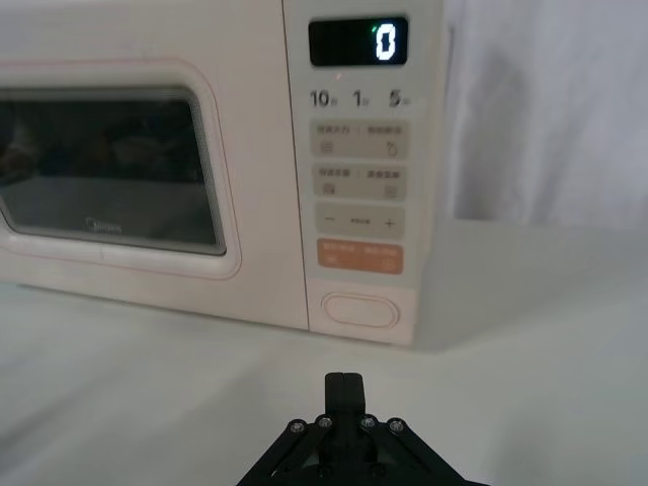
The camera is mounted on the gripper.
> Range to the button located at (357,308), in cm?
~29.4cm
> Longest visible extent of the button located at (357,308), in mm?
~58mm
